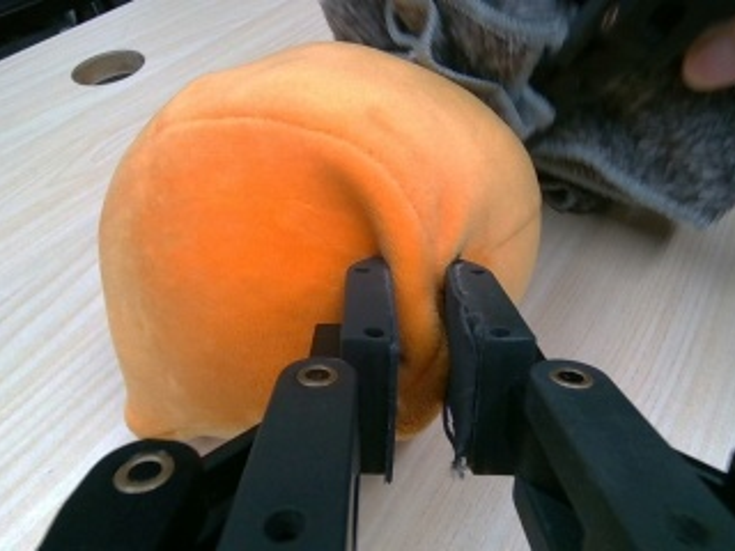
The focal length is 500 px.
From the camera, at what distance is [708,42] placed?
132 millimetres

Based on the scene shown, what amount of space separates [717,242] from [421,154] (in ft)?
0.599

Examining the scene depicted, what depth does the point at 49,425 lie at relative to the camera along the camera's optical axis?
0.579 ft

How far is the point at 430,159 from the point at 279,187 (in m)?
0.030

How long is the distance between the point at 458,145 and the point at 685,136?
0.099 meters

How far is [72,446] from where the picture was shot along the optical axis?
171 mm

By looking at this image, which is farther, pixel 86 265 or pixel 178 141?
pixel 86 265

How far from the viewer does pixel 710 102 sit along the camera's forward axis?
6.08 inches

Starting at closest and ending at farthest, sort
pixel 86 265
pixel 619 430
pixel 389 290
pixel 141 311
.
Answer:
pixel 619 430 → pixel 389 290 → pixel 141 311 → pixel 86 265

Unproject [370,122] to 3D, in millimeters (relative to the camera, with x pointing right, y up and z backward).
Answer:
(1, 30, -97)

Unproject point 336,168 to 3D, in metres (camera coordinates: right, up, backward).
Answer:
(-0.006, 0.020, -0.095)

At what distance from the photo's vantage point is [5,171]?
0.277 m

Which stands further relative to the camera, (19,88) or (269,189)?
(19,88)

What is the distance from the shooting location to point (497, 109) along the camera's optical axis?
0.165 meters

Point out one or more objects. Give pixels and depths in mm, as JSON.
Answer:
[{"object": "grey sock", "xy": [621, 127], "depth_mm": 167}, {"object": "orange plush", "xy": [265, 230], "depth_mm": 100}]

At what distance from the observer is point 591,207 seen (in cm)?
22.7

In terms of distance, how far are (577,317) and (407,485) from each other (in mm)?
92

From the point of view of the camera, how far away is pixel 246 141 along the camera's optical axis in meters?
0.097
